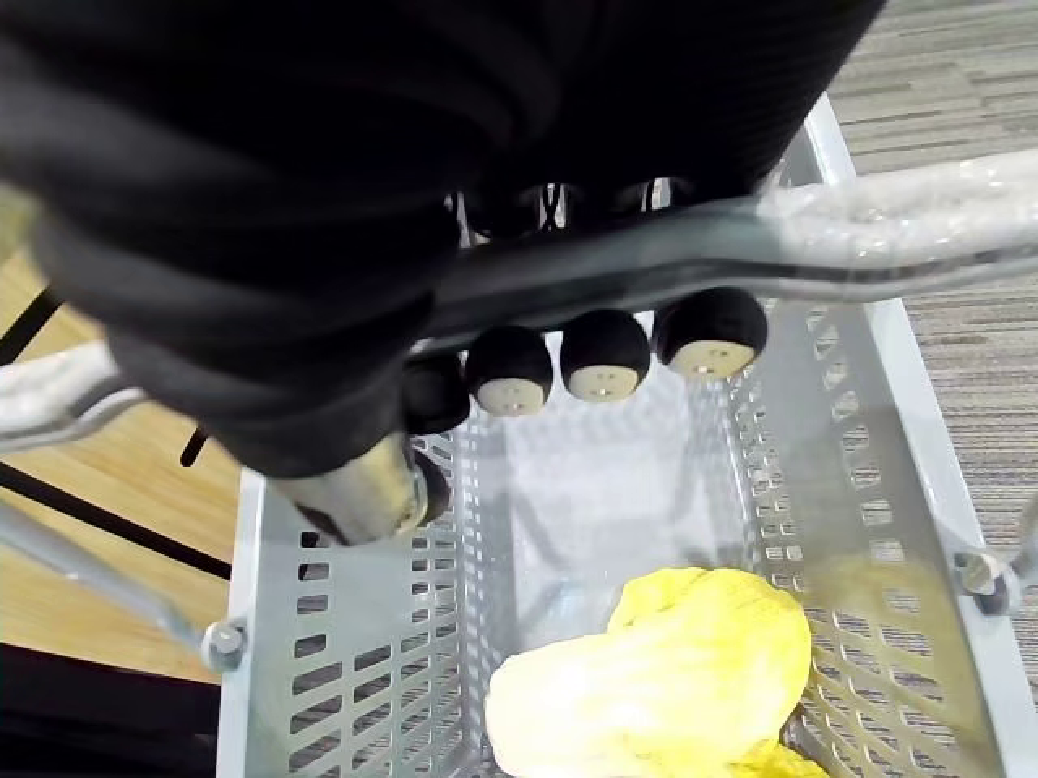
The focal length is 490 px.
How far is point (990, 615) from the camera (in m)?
0.106
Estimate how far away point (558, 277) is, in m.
0.082
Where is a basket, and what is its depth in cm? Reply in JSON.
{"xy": [808, 474], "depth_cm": 20.7}
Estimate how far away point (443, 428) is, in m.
0.098
